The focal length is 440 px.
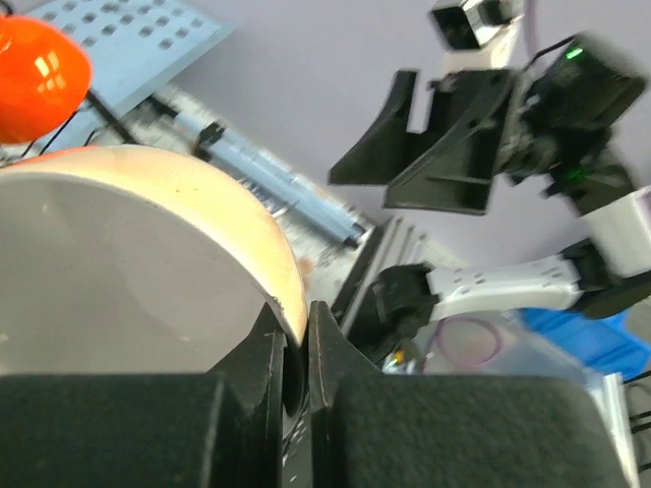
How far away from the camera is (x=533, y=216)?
82.4 cm

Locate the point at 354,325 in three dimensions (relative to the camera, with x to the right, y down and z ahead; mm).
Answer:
(43, 123, 659)

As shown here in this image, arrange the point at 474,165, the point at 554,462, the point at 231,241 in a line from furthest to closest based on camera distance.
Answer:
the point at 474,165 > the point at 231,241 > the point at 554,462

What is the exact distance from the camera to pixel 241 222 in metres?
0.113

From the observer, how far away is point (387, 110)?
0.377 m

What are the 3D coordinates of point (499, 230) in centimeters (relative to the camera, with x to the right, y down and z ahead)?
(33.9, -2.7, 86.5)

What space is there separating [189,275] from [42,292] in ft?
0.177

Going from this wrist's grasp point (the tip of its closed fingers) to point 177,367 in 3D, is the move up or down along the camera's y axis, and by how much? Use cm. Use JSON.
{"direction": "down", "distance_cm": 3.0}

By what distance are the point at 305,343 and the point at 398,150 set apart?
299 mm

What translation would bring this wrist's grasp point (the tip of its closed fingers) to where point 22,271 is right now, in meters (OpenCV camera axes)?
(-0.099, -0.010, 0.001)

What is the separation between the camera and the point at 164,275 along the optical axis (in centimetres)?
17.6

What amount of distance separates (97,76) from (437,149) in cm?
60.4

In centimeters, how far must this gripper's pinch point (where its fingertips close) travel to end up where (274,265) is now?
3.7

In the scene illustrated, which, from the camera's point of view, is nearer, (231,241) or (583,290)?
(231,241)

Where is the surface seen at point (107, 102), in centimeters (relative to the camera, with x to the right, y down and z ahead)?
(-33.4, -21.7, 65.3)

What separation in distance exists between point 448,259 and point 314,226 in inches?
12.31

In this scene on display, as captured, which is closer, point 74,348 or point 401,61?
point 74,348

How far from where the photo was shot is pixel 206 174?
4.72 inches

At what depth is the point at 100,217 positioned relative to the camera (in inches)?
6.17

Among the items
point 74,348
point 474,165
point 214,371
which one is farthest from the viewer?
point 474,165

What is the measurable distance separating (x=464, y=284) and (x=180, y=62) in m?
0.587

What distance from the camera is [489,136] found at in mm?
312

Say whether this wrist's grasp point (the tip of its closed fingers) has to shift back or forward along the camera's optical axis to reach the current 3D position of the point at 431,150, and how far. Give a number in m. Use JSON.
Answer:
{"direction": "forward", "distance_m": 0.157}

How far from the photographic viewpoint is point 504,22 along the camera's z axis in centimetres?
32.8

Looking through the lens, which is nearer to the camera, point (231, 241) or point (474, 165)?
point (231, 241)

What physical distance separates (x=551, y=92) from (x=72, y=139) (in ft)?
1.968

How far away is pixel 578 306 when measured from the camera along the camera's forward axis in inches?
22.73
